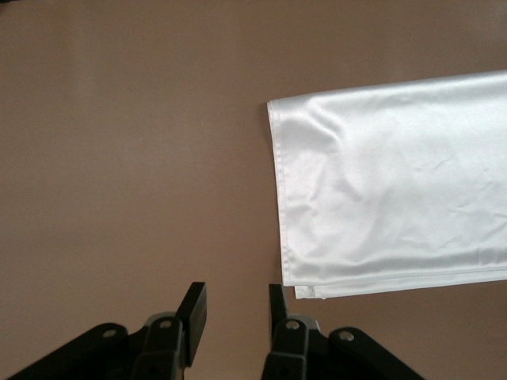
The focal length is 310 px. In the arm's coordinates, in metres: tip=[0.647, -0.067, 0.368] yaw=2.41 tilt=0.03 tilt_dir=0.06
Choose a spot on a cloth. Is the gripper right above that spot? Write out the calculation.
Cloth: at (391, 170)
Spot straight below the gripper: (254, 206)
Offset right in the image: about 0.232 m
Offset up in the image: about 0.057 m
Image right, in the arm's axes = (cos(yaw), sin(yaw)) = (cos(2.41), sin(2.41)) = (-0.744, 0.668)
Image up, in the arm's axes = (-sin(yaw), cos(yaw)) = (-0.668, -0.744)
Move = offset right * image right + offset up * image up = 0.232 * (-0.744, 0.668) + 0.057 * (-0.668, -0.744) = (-0.211, 0.113) m
Goal = tip + move = (0.647, -0.067) + (-0.211, 0.113) = (0.436, 0.046) m
Length of the move = sqrt((-0.211)^2 + 0.113^2) = 0.239 m
Lined up (within 0.02 m)? 0.239 >= 0.02, so no
